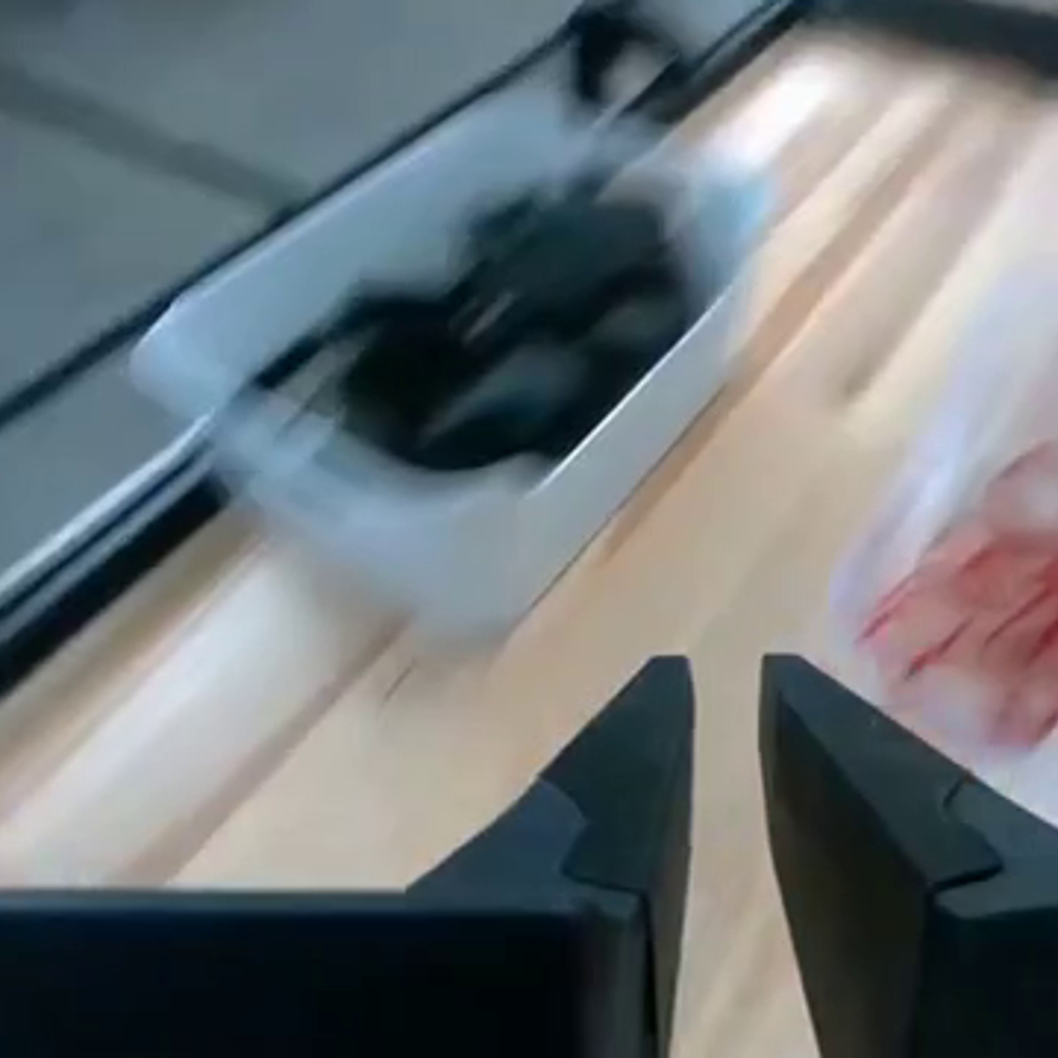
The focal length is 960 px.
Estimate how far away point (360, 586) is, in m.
0.337
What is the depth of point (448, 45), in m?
2.608
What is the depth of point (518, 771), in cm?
29.4
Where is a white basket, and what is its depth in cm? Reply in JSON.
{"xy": [459, 542], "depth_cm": 27.5}
